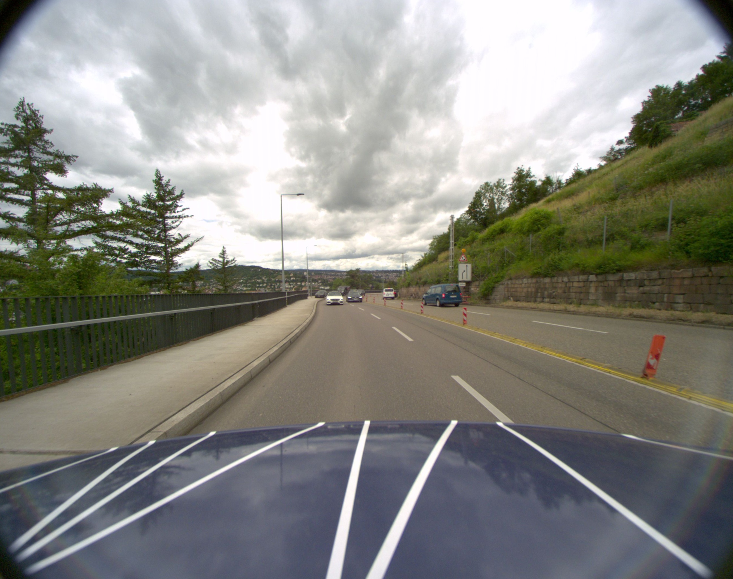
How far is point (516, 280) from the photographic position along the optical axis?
676 inches

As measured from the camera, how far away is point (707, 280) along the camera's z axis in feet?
26.5

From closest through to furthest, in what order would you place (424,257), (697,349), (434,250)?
(697,349)
(434,250)
(424,257)

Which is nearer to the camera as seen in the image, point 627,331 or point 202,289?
point 627,331

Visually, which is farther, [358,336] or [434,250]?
[434,250]

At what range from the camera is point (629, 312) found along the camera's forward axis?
10.4 meters

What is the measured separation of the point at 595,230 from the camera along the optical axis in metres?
14.2

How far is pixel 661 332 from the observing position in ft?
26.9

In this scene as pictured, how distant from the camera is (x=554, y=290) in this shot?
14.0 meters

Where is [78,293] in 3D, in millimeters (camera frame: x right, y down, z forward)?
(-7190, 22, 6385)

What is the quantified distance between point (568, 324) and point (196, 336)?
1358 cm

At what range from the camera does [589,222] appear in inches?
585

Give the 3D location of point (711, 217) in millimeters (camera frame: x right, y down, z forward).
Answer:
(12785, -2793, 9572)

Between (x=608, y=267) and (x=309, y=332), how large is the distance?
1324 cm

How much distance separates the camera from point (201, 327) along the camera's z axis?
7758 mm

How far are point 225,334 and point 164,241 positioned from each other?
13.4 metres

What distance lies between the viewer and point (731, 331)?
723 cm

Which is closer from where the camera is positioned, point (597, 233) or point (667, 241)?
point (667, 241)

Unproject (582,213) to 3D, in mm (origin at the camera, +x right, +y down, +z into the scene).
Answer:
(15477, -5663, 18565)

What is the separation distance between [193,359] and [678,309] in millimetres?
15024

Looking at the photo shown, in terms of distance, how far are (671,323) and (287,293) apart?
75.1 feet

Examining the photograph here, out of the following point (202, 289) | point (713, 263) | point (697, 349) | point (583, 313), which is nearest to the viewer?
point (697, 349)

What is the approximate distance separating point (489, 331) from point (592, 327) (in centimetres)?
379
